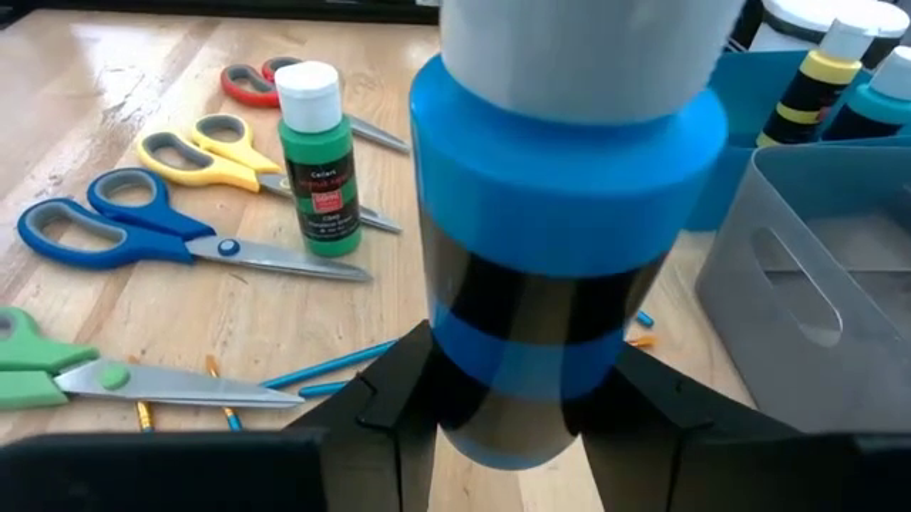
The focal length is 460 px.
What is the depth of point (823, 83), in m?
0.321
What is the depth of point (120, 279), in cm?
23.8
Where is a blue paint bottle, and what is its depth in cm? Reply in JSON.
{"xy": [874, 114], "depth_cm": 28.0}
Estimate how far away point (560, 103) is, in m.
0.044
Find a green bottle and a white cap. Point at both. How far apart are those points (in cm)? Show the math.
Green bottle: at (315, 125), depth ≈ 20.4 cm
White cap: at (308, 78), depth ≈ 19.8 cm
Gap in the image plane ≈ 1.8 cm
Depth gap = 20.4 - 19.8 = 0.6 cm
Straight-line distance = sqrt(gap in the image plane^2 + depth gap^2) = sqrt(1.8^2 + 0.6^2) = 1.9 cm
